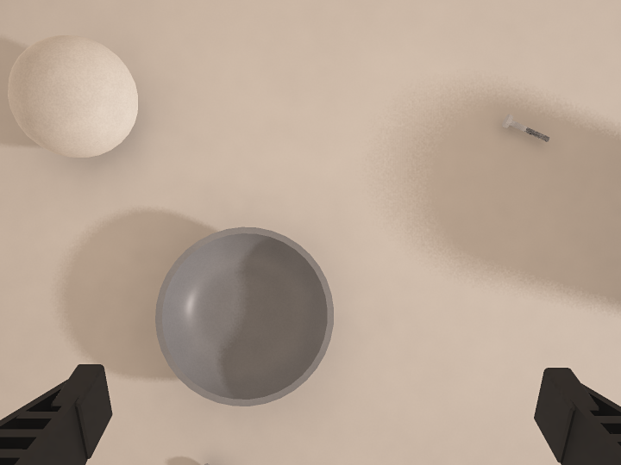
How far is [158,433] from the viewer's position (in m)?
0.25

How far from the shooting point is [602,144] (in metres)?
0.28

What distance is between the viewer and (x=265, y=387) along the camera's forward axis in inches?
9.45

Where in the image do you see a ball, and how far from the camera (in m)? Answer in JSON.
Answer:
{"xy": [72, 96], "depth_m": 0.214}

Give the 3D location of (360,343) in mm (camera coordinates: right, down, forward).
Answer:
(25, 56, 261)

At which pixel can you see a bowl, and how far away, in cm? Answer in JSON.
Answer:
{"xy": [244, 316], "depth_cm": 25.5}

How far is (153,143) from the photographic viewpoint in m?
0.27

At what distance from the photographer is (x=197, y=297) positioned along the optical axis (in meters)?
0.25

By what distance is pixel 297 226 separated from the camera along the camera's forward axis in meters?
0.27

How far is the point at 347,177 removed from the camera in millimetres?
272

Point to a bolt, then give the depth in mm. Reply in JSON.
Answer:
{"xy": [523, 127], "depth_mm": 278}

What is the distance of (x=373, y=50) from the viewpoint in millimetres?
282

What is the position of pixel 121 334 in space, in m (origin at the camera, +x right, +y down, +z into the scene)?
(-0.092, 0.050, 0.253)

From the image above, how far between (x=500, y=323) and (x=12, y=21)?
29.8 cm

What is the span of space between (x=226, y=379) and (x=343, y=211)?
3.99 inches

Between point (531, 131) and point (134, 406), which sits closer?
point (134, 406)

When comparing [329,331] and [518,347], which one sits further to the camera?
[518,347]

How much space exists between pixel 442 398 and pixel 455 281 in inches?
2.34

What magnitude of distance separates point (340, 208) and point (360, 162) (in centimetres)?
2.7

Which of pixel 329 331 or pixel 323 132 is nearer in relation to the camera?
pixel 329 331
